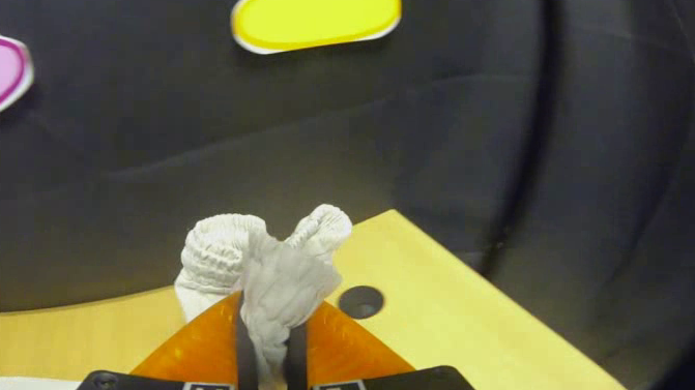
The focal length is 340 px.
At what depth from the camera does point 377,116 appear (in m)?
0.460

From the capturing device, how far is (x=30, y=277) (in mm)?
305

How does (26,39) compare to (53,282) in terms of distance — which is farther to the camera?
(53,282)

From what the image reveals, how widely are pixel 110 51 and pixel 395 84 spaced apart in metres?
0.360

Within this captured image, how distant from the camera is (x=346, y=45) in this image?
0.354 meters

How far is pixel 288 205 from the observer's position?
48.6 cm

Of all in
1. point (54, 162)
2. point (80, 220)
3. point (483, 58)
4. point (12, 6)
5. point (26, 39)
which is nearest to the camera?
point (12, 6)

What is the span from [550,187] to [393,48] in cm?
41.6

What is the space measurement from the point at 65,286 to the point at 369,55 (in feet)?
1.898

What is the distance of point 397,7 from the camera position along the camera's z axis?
0.350 metres

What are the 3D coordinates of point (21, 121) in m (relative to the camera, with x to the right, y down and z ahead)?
(-0.308, -0.069, 0.194)

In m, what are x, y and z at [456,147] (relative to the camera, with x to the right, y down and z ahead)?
(0.206, -0.093, 0.592)

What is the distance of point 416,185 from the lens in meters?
0.606

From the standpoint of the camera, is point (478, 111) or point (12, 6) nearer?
point (12, 6)

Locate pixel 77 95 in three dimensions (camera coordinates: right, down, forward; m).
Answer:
(-0.247, -0.099, 0.218)

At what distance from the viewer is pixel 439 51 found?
1.464 ft

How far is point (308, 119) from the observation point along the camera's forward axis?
398 mm

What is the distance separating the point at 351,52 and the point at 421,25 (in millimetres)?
124

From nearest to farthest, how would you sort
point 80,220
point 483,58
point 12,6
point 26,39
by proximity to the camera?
point 12,6 → point 26,39 → point 80,220 → point 483,58

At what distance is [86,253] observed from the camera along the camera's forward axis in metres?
0.341

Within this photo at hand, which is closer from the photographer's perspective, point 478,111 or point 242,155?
point 242,155

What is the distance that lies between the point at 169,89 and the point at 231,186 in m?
0.168

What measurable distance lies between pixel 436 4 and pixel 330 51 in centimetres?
19.2
